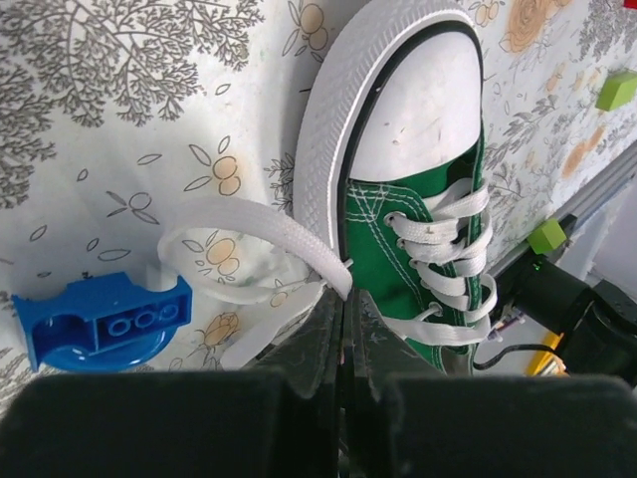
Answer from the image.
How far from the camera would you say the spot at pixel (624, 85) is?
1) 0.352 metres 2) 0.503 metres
1
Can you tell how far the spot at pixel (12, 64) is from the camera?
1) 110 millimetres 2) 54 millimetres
1
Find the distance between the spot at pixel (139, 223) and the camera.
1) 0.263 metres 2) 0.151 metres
2
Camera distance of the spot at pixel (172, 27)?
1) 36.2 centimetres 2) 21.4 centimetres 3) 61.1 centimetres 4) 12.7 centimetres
4
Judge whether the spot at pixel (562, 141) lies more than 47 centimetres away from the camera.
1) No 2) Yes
1
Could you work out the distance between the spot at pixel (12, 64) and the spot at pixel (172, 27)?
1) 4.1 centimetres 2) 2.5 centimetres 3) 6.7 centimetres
1
